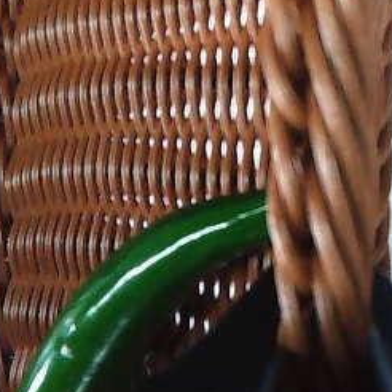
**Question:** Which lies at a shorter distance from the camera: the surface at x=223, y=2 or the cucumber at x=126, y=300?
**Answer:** the cucumber at x=126, y=300

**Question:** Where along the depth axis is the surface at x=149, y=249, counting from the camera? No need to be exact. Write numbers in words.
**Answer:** seven inches

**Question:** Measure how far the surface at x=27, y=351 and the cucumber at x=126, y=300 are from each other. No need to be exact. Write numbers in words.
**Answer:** four inches

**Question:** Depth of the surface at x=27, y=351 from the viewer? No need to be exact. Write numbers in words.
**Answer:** ten inches

